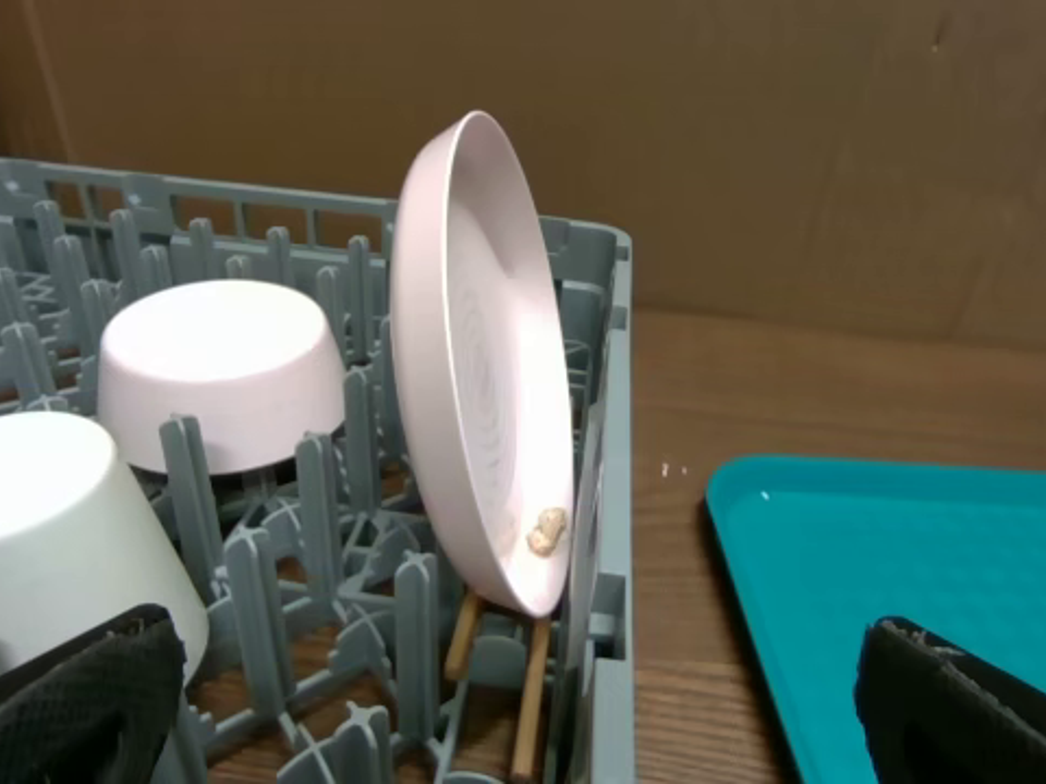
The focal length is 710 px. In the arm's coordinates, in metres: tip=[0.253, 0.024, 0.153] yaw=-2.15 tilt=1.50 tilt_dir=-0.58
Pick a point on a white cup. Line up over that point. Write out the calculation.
White cup: at (14, 521)
Spot straight below the gripper: below the image
Gap right in the image ~ -0.123 m
Gap up in the image ~ 0.070 m
Image right, in the arm's axes = (cos(yaw), sin(yaw)) = (cos(-2.15), sin(-2.15)) = (-0.547, -0.837)
Image up, in the arm's axes = (-sin(yaw), cos(yaw)) = (0.837, -0.547)
Move = gap right * image right + gap up * image up = -0.123 * (-0.547, -0.837) + 0.070 * (0.837, -0.547) = (0.126, 0.065) m
Goal = tip + move = (0.253, 0.024) + (0.126, 0.065) = (0.379, 0.089) m
Distance to move = sqrt(0.126**2 + 0.065**2) = 0.142 m
Lined up before the move (within 0.02 m)? 0.142 >= 0.02, so no
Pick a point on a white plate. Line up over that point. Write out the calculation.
White plate: at (473, 323)
Spot straight below the gripper: below the image
Gap right in the image ~ -0.017 m
Gap up in the image ~ 0.211 m
Image right, in the arm's axes = (cos(yaw), sin(yaw)) = (cos(-2.15), sin(-2.15)) = (-0.547, -0.837)
Image up, in the arm's axes = (-sin(yaw), cos(yaw)) = (0.837, -0.547)
Move = gap right * image right + gap up * image up = -0.017 * (-0.547, -0.837) + 0.211 * (0.837, -0.547) = (0.186, -0.101) m
Goal = tip + move = (0.253, 0.024) + (0.186, -0.101) = (0.439, -0.077) m
Distance to move = sqrt(0.186**2 + (-0.101)**2) = 0.212 m
Lined up before the move (within 0.02 m)? 0.212 >= 0.02, so no
